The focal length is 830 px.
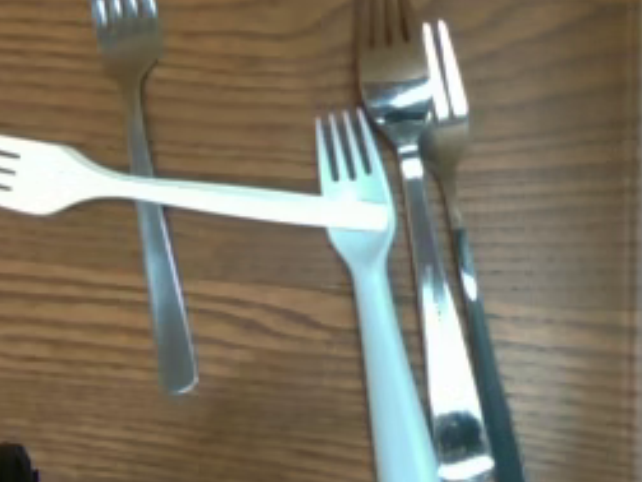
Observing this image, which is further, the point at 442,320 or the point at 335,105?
the point at 335,105

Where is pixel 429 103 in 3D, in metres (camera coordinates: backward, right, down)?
(-0.305, 0.041, -0.051)

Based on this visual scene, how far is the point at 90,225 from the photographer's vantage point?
322 millimetres

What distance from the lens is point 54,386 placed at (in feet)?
1.023

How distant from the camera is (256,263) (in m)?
0.310

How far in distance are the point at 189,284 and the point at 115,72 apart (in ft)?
0.291

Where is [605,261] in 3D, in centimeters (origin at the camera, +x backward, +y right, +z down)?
(-29.1, 10.3, 0.8)

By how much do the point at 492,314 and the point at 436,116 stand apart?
7.6 cm

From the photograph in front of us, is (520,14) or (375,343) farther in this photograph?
(520,14)

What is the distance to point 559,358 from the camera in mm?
287

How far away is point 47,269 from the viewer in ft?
1.052

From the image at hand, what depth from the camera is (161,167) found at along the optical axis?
1.056 ft

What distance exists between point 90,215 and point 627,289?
0.654 feet

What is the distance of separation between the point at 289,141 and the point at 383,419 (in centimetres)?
10.8

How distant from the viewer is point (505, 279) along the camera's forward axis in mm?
295

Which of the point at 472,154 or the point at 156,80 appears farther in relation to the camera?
the point at 156,80

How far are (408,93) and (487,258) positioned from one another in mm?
68

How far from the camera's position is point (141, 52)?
1.087ft

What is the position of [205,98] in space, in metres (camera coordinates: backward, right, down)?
(-0.325, -0.043, -0.055)

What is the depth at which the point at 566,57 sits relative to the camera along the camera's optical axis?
30.7cm

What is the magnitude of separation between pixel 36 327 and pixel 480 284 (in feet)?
0.525
